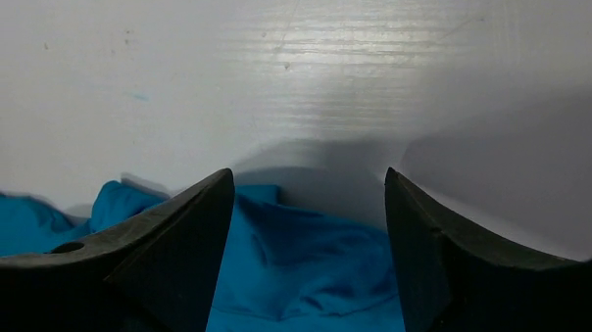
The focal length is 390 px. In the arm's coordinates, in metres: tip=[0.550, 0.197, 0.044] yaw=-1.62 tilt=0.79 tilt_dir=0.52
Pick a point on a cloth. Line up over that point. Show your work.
Cloth: at (306, 298)
Where the gripper would land: (334, 161)
Gap right in the picture ~ -0.005 m
Gap up in the picture ~ -0.058 m
Picture right, in the arm's axes = (cos(yaw), sin(yaw)) = (cos(-1.62), sin(-1.62)) = (-0.049, -0.999)
Picture up, in the arm's axes = (-sin(yaw), cos(yaw)) = (0.999, -0.049)
Move = gap right * picture right + gap up * picture up = -0.005 * (-0.049, -0.999) + (-0.058) * (0.999, -0.049) = (-0.058, 0.008) m
Target = tip + move = (0.550, 0.197) + (-0.058, 0.008) = (0.492, 0.205) m
Distance to move = sqrt((-0.058)**2 + 0.008**2) = 0.059 m
Lined up already (within 0.02 m)? 0.059 >= 0.02, so no
